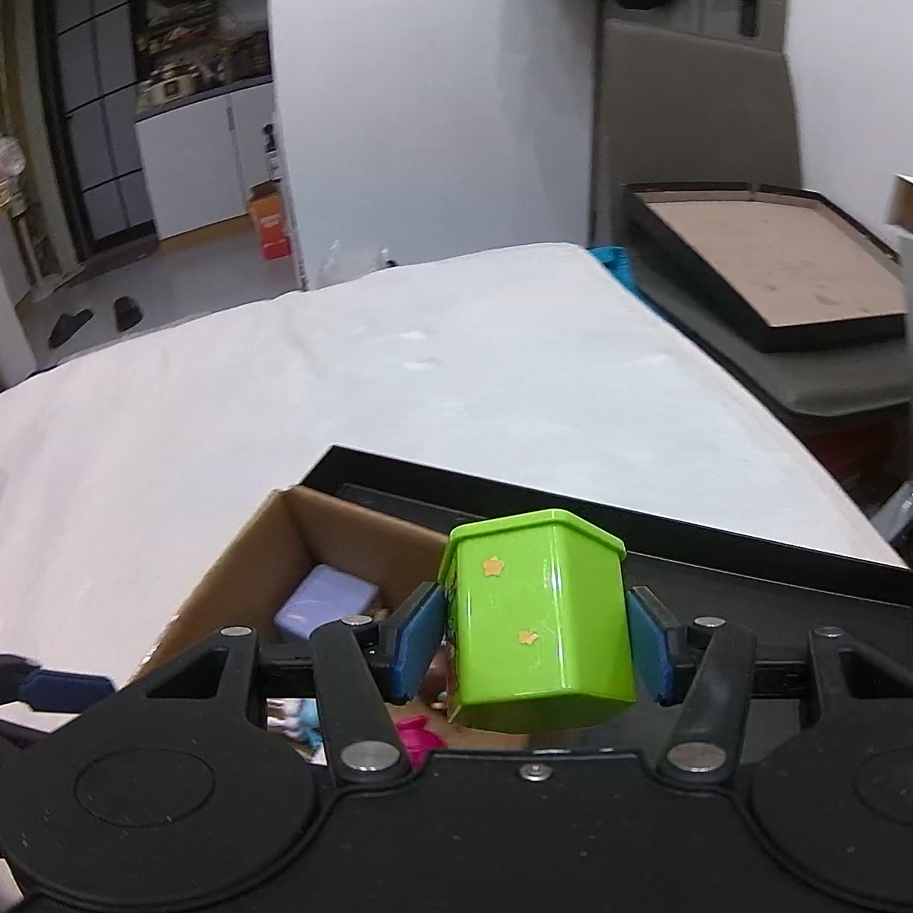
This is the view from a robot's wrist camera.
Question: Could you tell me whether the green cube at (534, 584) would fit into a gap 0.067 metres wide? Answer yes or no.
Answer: Yes.

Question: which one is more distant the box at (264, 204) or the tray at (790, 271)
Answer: The box is further.

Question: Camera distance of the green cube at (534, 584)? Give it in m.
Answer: Estimated at 0.120 metres.

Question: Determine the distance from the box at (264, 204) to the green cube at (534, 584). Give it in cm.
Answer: I'd say 215.7 centimetres.

